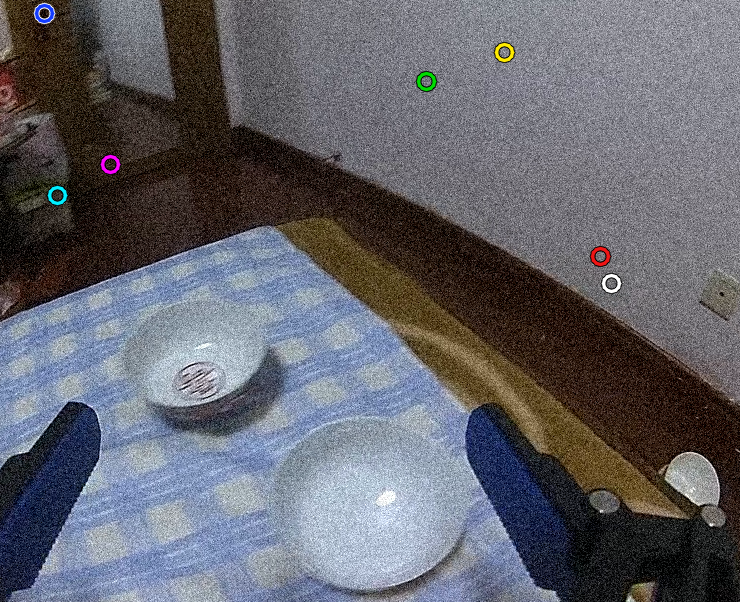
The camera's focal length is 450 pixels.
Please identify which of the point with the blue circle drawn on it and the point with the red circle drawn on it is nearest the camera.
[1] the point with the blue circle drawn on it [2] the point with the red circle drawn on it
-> 2
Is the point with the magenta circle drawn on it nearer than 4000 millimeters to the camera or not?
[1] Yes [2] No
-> 1
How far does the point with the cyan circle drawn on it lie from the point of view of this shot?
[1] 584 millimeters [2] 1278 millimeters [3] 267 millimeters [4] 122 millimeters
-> 2
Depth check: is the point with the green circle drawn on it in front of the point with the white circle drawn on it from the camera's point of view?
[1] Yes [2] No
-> 2
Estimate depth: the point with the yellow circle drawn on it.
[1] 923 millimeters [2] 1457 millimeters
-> 1
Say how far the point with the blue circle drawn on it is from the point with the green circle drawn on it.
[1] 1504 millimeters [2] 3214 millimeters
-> 1
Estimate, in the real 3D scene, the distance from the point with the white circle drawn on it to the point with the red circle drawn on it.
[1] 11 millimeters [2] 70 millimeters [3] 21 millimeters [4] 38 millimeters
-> 2
